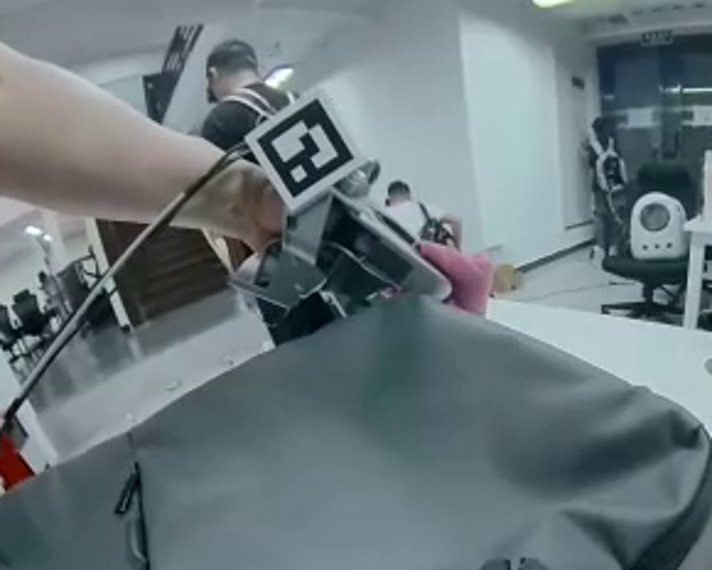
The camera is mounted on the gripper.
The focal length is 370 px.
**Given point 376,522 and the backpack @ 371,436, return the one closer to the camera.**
Point 376,522

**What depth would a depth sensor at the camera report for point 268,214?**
0.32 m

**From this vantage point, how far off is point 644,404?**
0.12 m

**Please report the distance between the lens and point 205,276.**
5.22 m

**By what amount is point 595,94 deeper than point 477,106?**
0.93 m

